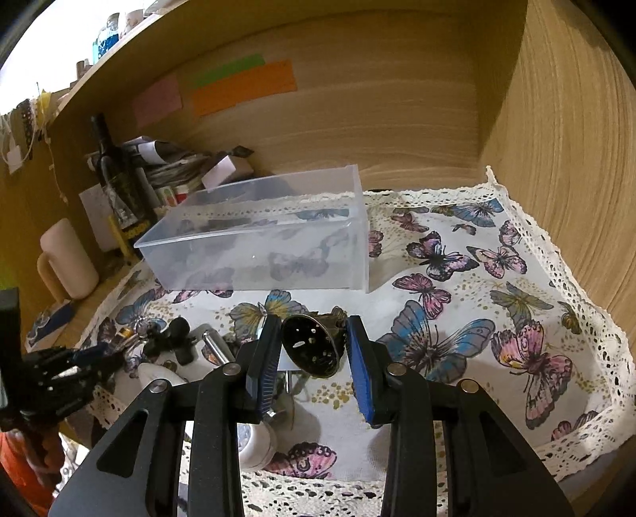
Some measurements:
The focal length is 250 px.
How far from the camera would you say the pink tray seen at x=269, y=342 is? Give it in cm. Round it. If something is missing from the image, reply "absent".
absent
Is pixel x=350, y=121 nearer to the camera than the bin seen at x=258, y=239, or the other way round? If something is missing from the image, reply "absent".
The bin seen at x=258, y=239.
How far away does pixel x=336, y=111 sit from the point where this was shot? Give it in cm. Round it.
36 cm.
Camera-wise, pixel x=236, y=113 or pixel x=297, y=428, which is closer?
Pixel x=297, y=428.
